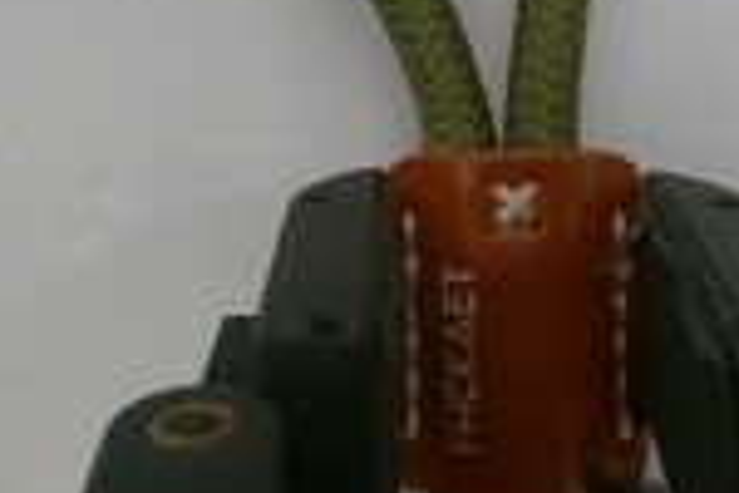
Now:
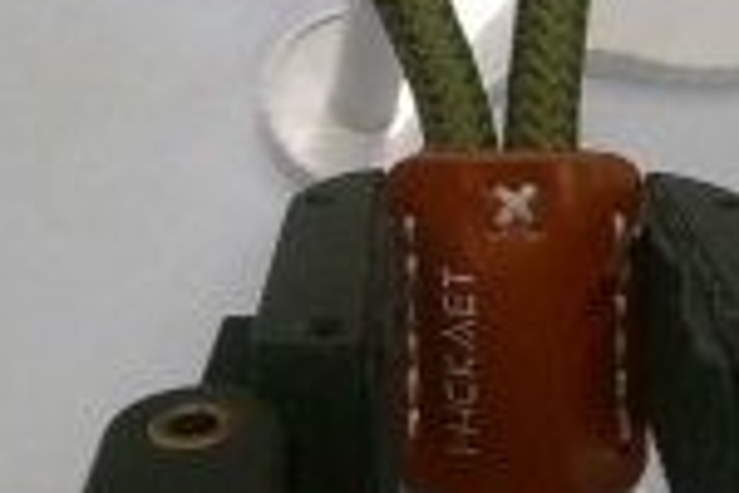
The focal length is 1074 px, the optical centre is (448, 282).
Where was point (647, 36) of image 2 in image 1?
out of view
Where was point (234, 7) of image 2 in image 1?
out of view
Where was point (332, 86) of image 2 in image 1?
out of view
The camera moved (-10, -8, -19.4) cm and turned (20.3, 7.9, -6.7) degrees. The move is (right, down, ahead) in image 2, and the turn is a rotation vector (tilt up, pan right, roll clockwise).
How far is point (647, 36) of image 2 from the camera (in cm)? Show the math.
Match in image 1: out of view, so can't triangulate
Estimated depth ≈ 33.7 cm
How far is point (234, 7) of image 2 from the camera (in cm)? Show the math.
Match in image 1: out of view, so can't triangulate
Estimated depth ≈ 32.6 cm
